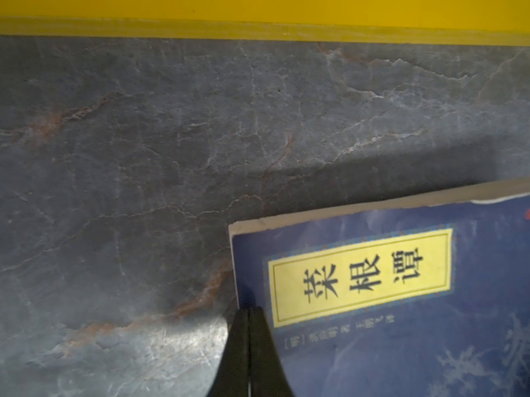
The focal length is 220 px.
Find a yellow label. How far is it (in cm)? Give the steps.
Pixel: (343, 279)
Opposite edges: (356, 243), (369, 306)
Size in pixels = sqrt((369 - 356)^2 + (306 - 243)^2) = 64 px
True size ≈ 3.0 cm
Depth = focal length * true size / size in pixels = 220 * 3.0 / 64 = 10.3 cm
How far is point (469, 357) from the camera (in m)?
0.118
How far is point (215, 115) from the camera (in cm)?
12.3
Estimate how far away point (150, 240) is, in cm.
11.8
